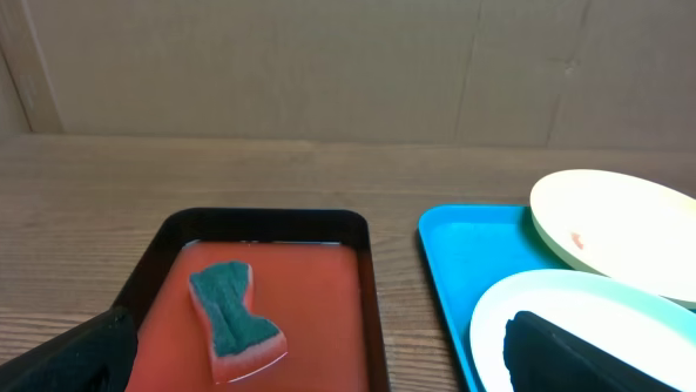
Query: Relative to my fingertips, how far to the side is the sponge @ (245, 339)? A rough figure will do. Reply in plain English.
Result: The left/right gap between the gripper fingers and the sponge @ (245, 339) measures 49 mm left.
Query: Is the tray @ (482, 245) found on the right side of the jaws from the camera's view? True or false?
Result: true
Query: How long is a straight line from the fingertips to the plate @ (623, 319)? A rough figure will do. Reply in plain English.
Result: The gap from the gripper tips to the plate @ (623, 319) is around 313 mm.
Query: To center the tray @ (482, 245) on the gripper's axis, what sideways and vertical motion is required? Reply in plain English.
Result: The alignment correction needed for the tray @ (482, 245) in the tool frame is 160 mm right and 141 mm down.
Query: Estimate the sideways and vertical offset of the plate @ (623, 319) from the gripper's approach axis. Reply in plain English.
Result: To center the plate @ (623, 319) on the tool axis, the gripper moves 234 mm right and 144 mm down.
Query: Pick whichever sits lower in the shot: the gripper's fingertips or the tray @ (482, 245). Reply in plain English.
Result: In the shot, the gripper's fingertips appear lower than the tray @ (482, 245).
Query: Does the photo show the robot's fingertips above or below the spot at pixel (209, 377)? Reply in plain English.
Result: In the photo, the robot's fingertips are above the spot at pixel (209, 377).
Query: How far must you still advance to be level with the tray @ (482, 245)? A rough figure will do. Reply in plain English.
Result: The along-axis distance from the fingertips to the tray @ (482, 245) works out to 246 mm.
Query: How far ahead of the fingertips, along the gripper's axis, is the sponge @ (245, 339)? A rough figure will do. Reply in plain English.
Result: Looking down the gripper's axis, the fingertips are behind the sponge @ (245, 339) by 112 mm.
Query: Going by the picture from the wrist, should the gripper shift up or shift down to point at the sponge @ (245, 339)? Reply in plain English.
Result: Going by the hand-eye camera, the hand must shift toward the sponge @ (245, 339) down.
